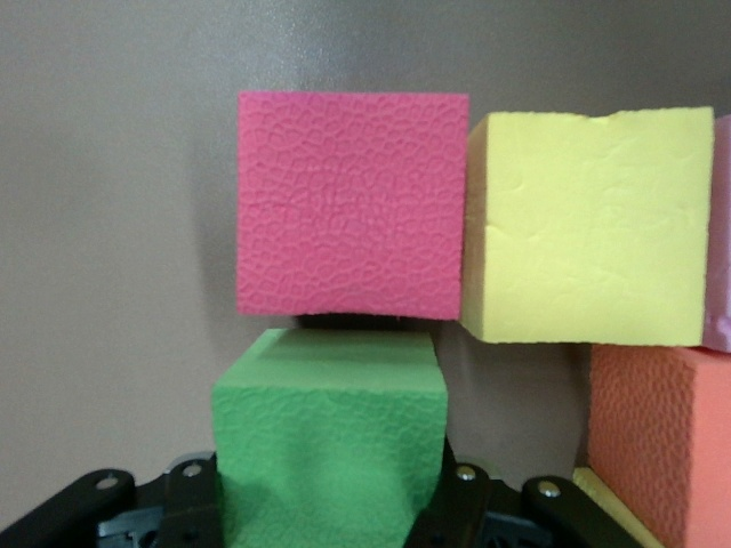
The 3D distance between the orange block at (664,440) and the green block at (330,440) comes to 10.0 centimetres.
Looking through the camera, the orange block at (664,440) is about 13.1 centimetres away.
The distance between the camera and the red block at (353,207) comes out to 11.7 centimetres.
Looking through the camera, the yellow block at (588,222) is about 11.6 centimetres away.
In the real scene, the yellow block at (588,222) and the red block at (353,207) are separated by 6.2 centimetres, point to point.
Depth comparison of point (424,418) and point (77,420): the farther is point (77,420).
